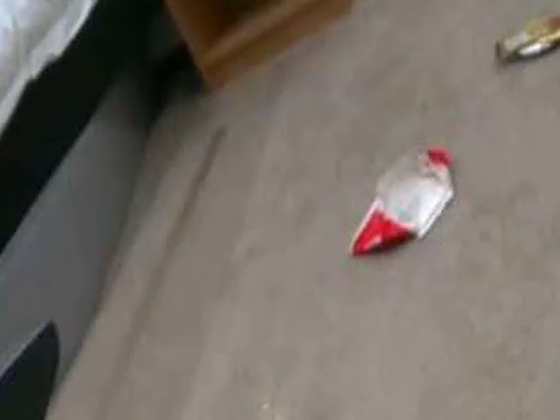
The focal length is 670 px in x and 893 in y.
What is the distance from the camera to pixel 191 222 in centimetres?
126.3

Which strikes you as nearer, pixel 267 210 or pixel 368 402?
pixel 368 402

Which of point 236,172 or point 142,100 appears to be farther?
point 142,100

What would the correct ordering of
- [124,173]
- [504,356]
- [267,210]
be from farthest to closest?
[124,173], [267,210], [504,356]

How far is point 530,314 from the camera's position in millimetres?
670

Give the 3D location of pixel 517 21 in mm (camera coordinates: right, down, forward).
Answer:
(378, -227, 1062)

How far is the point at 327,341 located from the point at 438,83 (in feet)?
1.385

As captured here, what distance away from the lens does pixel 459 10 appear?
1.203m

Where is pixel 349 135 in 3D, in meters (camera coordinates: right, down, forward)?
(0.118, -0.096, 1.133)

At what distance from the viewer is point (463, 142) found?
0.929 meters

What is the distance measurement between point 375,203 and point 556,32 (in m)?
0.327

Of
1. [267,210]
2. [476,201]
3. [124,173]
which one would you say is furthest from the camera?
[124,173]

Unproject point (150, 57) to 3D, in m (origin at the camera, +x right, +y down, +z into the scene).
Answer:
(-0.366, -0.325, 1.894)

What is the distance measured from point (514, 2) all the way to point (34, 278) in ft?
2.884

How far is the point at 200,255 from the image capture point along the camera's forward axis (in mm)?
1159

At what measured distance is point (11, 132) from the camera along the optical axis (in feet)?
3.959

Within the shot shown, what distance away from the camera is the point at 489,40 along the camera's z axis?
1074 millimetres

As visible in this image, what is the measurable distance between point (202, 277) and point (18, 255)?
0.315 m

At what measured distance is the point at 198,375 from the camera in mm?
932

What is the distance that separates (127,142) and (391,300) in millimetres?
943

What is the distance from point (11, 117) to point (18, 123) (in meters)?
0.016

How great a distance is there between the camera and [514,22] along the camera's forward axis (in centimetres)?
106.6

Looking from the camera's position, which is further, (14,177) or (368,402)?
(14,177)
